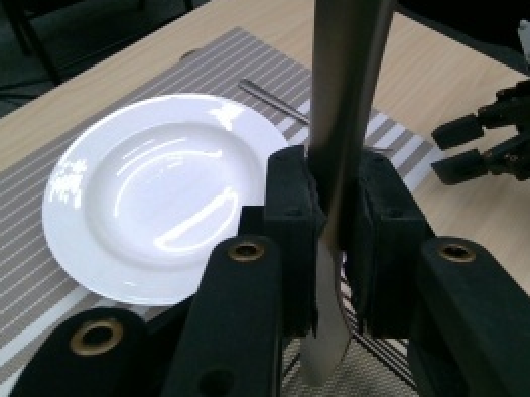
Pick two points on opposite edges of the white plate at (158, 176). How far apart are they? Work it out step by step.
True size ≈ 20.5 cm
Opposite edges: (82, 285), (221, 99)
Size in the image = √((221 - 82)² + (285 - 99)²) = 232 px
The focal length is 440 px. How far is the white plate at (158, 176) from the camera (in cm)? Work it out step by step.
Depth = focal length × true size / size in the image = 440 × 20.5 / 232 = 38.9 cm
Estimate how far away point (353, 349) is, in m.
0.328
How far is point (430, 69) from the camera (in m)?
0.522
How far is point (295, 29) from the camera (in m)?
0.559
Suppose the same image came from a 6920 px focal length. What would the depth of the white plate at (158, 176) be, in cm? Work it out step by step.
Depth = focal length × true size / size in the image = 6920 × 20.5 / 232 = 611.5 cm
